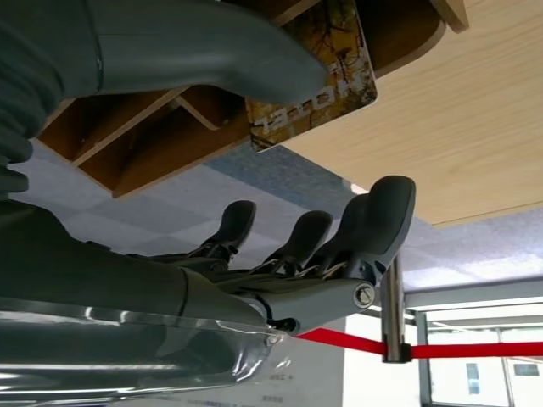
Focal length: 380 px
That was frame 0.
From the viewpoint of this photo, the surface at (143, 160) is 26.0cm away.
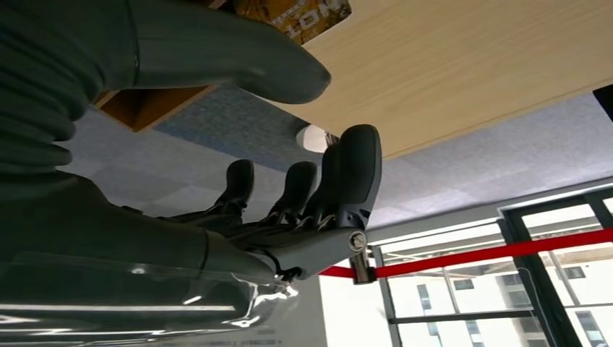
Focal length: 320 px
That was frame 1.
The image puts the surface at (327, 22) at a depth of 17.0cm.
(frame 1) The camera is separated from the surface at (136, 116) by 25.7cm.
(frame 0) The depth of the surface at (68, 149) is 25.3cm.
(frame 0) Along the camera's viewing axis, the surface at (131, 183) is 25.2cm out.
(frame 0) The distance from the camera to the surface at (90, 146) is 24.7cm.
